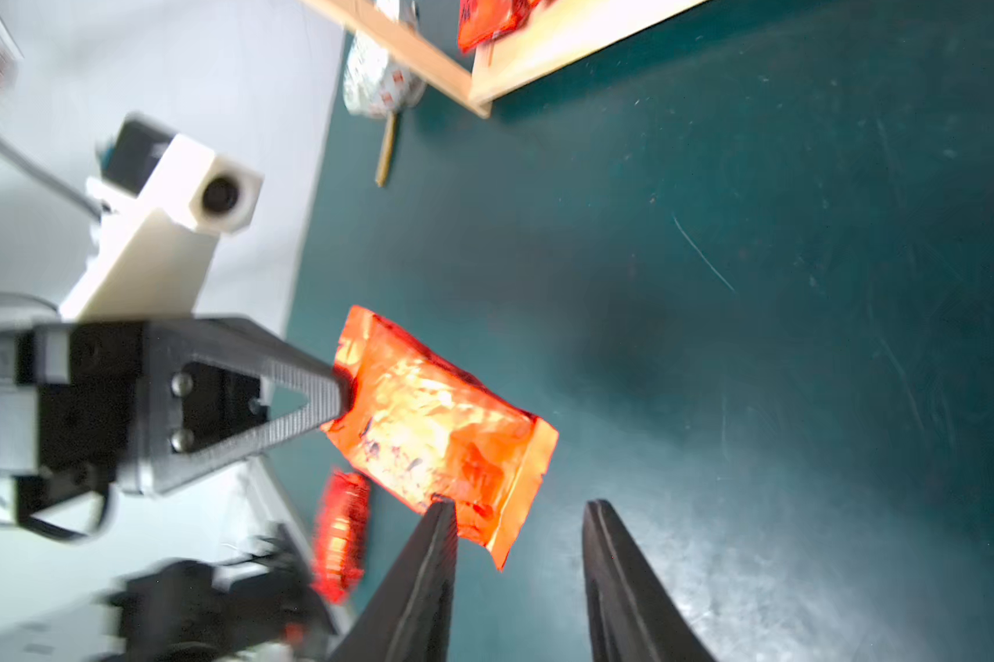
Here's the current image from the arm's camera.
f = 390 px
Q1. Is the red sachet seen at (429,433) less than 100 mm away from the gripper tips or not?
A1. yes

